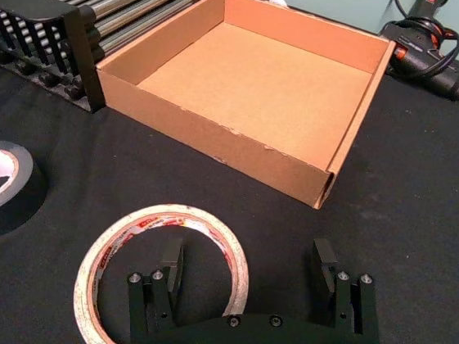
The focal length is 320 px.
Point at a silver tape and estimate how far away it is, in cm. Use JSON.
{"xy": [22, 197], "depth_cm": 19.3}
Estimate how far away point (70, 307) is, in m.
0.170
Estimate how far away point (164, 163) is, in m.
0.241
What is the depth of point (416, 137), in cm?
27.9
